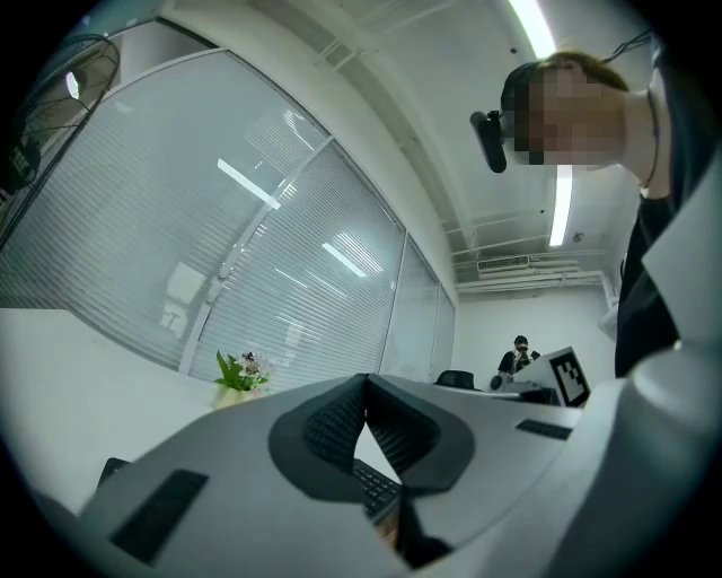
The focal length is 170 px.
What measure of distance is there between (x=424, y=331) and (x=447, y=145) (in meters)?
2.150

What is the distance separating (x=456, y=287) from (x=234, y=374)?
10.931 ft

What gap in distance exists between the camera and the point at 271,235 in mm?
677

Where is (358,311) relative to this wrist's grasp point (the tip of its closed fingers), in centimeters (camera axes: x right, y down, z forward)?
(-2.4, 7.5, 92.8)

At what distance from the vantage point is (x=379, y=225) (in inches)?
50.79

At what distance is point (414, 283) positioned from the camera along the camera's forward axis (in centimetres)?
164.1

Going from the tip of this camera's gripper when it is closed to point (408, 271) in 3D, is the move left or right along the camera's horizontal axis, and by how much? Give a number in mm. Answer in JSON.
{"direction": "right", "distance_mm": 446}

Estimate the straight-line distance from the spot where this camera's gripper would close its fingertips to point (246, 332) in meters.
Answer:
0.656

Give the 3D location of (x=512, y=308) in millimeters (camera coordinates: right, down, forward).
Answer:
(2737, 336, 2478)

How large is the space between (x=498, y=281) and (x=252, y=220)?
3.295 m

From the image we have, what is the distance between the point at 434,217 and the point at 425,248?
84.3 centimetres

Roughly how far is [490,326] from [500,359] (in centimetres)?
59.1

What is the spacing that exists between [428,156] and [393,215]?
119.4 centimetres

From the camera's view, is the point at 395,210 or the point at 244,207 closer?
the point at 244,207

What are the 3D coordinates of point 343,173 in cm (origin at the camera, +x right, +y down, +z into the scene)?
(-11.9, -80.7, 104.3)

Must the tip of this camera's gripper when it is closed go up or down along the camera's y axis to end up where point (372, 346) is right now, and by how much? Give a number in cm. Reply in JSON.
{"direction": "down", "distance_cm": 32.2}

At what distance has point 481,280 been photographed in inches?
105.27

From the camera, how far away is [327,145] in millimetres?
942

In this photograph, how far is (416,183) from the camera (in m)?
1.985

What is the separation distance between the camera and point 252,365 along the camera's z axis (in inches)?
15.45

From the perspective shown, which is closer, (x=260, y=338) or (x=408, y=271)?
(x=260, y=338)

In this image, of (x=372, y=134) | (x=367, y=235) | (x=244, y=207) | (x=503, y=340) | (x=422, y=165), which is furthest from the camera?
(x=503, y=340)

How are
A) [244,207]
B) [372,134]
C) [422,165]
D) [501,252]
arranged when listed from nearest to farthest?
[244,207] → [372,134] → [422,165] → [501,252]

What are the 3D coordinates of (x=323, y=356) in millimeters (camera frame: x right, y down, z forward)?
(-190, 336, 826)

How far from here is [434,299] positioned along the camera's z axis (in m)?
2.061

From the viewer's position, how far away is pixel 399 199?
1.556 metres

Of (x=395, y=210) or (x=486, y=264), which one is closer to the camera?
(x=395, y=210)
